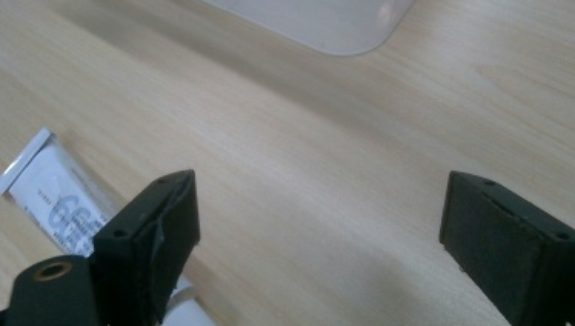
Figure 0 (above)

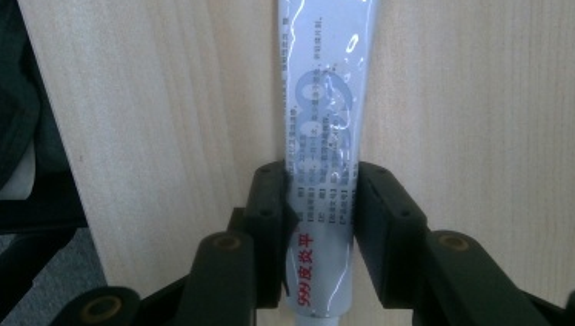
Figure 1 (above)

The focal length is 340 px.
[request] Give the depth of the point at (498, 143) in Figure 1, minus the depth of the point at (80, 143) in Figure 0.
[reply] -5.6 cm
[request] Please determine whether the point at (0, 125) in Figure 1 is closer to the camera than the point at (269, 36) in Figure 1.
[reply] nope
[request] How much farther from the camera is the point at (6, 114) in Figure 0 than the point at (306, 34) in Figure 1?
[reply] 10.1 cm
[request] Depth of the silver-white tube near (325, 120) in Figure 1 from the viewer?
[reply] 8.2 cm
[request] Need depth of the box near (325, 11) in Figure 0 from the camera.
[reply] 19.9 cm
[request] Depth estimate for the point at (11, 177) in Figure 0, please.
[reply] 15.0 cm
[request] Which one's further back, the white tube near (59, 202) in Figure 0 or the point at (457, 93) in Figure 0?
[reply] the point at (457, 93) in Figure 0
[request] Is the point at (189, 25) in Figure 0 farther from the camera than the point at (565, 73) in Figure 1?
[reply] yep
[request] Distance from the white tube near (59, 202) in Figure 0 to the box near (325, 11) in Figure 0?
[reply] 17.0 cm
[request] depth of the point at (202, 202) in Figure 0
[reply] 14.8 cm
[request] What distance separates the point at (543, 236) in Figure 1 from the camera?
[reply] 12.1 cm
